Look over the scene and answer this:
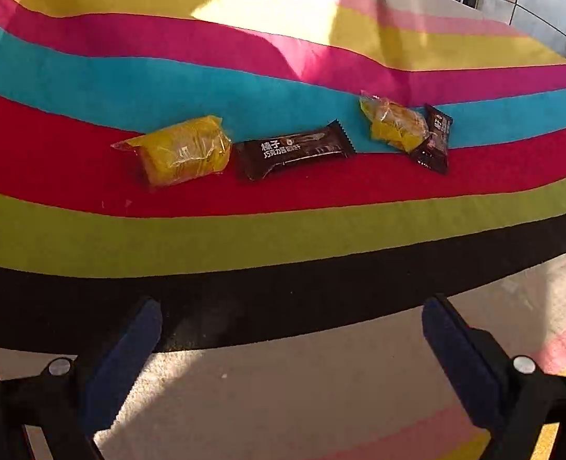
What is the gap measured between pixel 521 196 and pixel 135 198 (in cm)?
35.3

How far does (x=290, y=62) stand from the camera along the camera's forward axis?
0.25m

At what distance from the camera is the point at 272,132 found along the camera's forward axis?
0.835 ft

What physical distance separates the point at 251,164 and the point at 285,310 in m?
0.12

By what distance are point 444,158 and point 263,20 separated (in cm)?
20.9

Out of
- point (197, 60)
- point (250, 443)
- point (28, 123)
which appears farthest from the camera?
point (197, 60)

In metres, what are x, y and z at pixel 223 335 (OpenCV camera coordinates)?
(-0.029, 0.051, 0.147)

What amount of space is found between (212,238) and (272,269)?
41 mm

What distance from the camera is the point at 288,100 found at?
0.26m

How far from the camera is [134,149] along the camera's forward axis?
182 mm

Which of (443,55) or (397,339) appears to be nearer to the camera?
(397,339)

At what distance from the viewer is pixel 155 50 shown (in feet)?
0.69

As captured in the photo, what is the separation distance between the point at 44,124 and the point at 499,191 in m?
0.39

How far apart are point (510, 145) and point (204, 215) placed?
350mm

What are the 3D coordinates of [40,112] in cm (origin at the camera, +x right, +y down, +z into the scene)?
(-16.0, -7.3, 15.6)

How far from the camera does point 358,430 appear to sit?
0.12 metres

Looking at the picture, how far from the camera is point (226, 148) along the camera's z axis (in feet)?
0.66

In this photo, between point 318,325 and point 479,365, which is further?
point 318,325

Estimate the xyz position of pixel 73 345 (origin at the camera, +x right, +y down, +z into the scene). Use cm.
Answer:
(-10.3, 5.9, 12.7)

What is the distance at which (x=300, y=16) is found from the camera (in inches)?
9.48

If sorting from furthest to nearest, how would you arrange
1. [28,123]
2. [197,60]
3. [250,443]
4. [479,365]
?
[197,60]
[28,123]
[250,443]
[479,365]

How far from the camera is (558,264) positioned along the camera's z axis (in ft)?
0.66

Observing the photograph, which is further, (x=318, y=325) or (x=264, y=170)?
(x=264, y=170)
